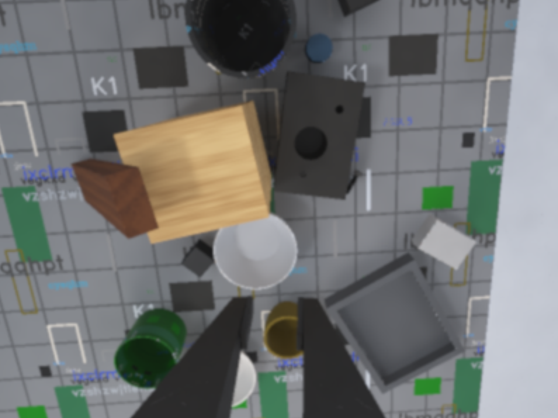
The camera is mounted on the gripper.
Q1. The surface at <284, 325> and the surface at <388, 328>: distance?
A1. 13 cm

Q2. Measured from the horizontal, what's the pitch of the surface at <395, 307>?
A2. 0 deg

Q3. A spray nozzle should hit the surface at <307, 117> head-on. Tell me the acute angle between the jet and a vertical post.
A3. 0 deg

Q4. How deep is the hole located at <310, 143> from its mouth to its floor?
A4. 4 cm

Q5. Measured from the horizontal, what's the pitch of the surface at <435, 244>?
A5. 0 deg

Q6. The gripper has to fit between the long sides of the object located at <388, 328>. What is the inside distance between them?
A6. 10 cm

